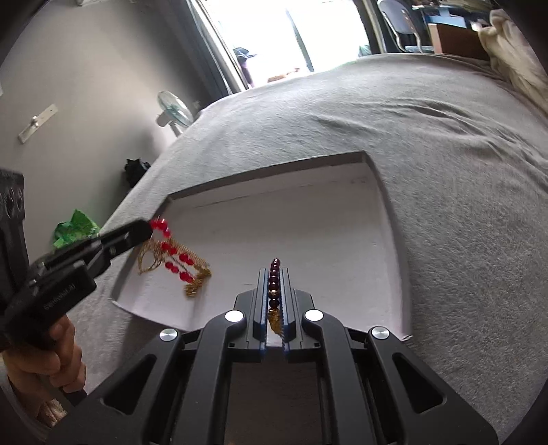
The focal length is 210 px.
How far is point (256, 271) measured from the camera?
0.194 m

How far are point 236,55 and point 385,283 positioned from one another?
9.688 ft

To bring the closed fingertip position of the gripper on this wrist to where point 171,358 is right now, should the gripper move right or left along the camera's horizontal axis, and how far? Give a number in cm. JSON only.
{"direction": "left", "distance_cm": 3.2}

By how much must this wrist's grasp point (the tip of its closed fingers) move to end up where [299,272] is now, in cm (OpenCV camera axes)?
(2.3, 0.4, 4.7)

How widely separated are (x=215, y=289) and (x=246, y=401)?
11.1 cm

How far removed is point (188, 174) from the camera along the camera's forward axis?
41.6 centimetres

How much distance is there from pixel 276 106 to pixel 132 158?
1395 millimetres

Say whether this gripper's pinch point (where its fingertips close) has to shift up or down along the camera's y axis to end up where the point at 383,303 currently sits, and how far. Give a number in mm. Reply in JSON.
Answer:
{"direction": "down", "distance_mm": 21}

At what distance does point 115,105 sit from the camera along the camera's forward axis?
3.683 ft

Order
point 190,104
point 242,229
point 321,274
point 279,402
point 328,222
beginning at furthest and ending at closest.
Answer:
point 190,104, point 242,229, point 328,222, point 321,274, point 279,402

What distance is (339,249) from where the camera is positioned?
6.93 inches

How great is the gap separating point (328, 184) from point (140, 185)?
546 millimetres

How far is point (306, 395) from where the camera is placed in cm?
10.6

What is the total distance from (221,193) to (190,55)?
2508 mm

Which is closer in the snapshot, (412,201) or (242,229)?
(412,201)

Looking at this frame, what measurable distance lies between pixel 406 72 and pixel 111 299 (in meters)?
0.883

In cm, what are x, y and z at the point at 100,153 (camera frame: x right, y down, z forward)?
(-122.9, -51.2, 107.9)

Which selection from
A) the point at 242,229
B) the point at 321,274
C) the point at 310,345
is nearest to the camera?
the point at 310,345

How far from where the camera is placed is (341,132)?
1.006 feet

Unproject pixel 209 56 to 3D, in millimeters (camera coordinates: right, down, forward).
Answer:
(-676, -1822, 1676)

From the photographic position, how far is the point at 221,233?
24.6cm

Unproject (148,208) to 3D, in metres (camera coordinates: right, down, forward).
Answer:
(-0.258, -0.033, 0.387)

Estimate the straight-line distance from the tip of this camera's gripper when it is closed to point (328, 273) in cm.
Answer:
5.8

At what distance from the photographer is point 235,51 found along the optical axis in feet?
6.614

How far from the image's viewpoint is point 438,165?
0.602 ft

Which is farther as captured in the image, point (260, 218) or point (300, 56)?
point (300, 56)

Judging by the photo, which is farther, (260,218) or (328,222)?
(260,218)
